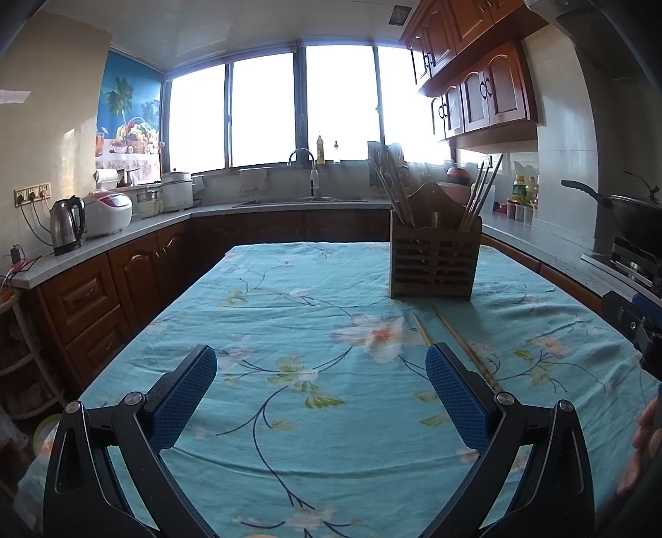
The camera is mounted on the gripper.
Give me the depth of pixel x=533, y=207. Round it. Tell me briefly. About 0.8 m.
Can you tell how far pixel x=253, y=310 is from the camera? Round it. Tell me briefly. Roughly 0.4 m from the viewpoint.
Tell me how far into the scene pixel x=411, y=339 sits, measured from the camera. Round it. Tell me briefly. It's about 0.3 m away.
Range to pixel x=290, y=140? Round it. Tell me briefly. Roughly 1.9 m.
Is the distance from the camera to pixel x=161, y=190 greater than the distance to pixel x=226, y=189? No.
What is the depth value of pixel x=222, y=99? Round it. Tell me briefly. Somewhere near 1.8 m.
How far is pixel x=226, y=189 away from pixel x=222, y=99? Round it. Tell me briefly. They're about 0.9 m apart.
